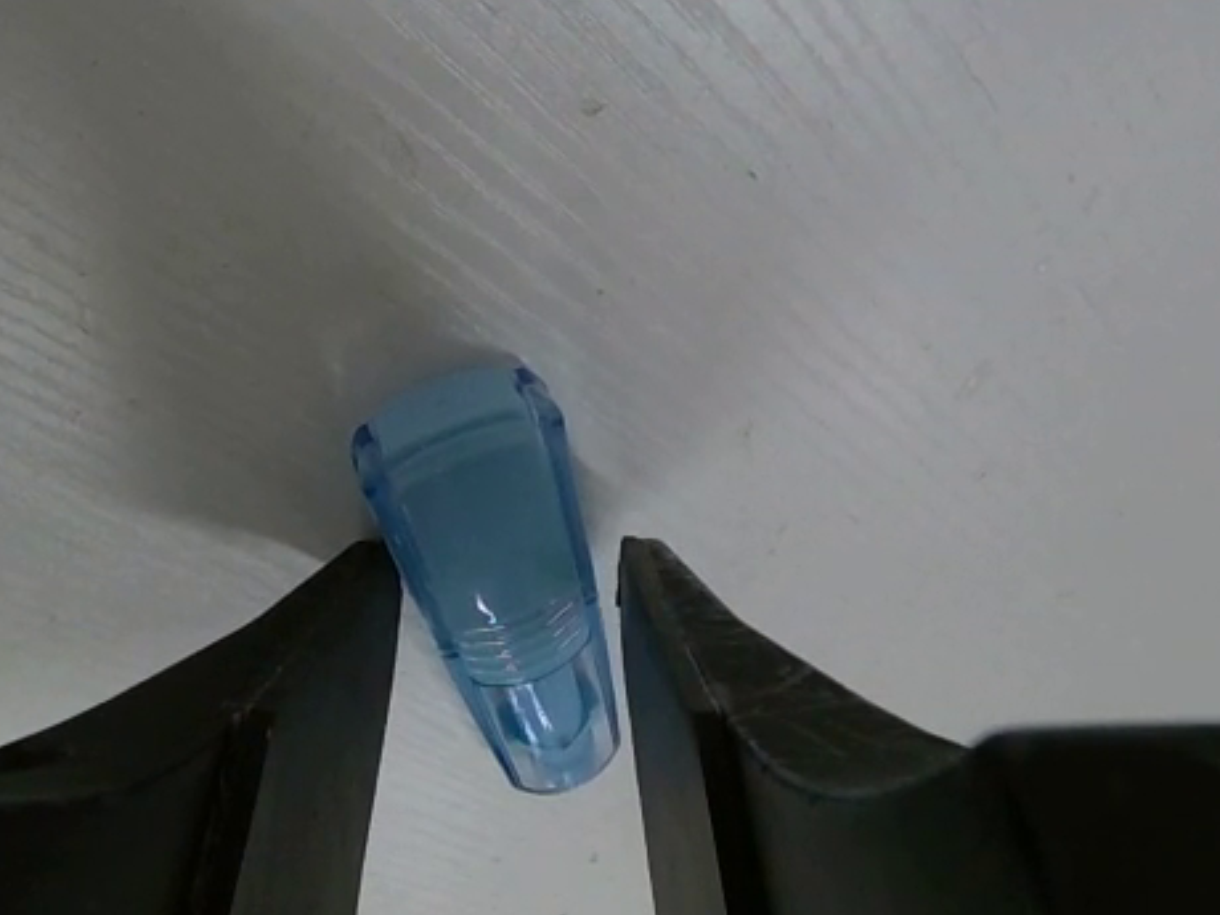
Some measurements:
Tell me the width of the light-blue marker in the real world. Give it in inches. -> About 0.9in.
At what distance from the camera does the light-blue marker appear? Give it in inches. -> About 5.3in.
